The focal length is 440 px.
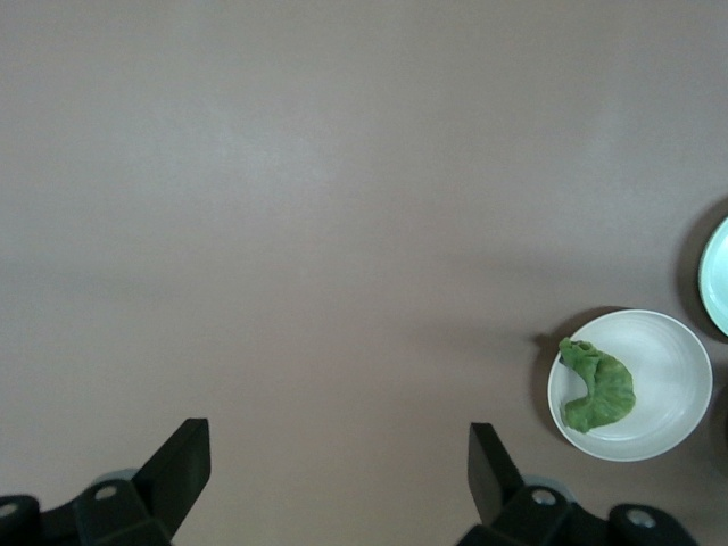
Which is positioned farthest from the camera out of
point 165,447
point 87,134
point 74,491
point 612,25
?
point 74,491

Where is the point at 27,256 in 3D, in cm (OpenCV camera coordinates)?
(-45.2, -2.8, 58.1)

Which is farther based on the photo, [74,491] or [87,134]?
[74,491]

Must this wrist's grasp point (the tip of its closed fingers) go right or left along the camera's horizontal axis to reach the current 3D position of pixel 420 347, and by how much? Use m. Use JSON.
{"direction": "right", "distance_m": 0.079}

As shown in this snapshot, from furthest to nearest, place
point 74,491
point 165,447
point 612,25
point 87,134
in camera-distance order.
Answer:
point 74,491, point 87,134, point 612,25, point 165,447

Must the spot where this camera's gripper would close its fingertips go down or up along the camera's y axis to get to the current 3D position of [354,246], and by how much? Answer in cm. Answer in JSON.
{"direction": "up", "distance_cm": 10.2}

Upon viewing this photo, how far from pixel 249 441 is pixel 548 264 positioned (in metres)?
0.461

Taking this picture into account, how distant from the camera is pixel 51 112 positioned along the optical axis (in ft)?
1.806

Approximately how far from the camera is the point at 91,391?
0.605 m

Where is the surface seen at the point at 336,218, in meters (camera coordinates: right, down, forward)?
(-0.039, -0.074, 0.552)

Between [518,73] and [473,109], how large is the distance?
6.5 centimetres

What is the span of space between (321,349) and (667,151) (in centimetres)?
48.7

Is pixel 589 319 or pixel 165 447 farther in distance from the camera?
pixel 589 319

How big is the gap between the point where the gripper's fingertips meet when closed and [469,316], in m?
0.422

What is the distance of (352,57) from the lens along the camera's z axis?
0.523m

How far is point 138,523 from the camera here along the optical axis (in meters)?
0.090

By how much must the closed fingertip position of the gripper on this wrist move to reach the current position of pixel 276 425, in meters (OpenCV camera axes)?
(-0.113, 0.139, 0.434)

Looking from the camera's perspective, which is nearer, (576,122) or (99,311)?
(576,122)

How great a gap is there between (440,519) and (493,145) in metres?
0.502

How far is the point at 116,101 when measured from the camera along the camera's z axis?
0.544 metres

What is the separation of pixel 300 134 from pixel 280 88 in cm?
6.0

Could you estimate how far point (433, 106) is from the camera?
526 millimetres

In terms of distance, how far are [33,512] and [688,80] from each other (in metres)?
0.668

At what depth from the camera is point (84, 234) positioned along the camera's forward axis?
0.572 m

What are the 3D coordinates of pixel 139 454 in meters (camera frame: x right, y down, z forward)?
(-0.321, 0.249, 0.616)

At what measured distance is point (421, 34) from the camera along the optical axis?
1.689ft

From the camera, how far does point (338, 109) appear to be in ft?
1.747
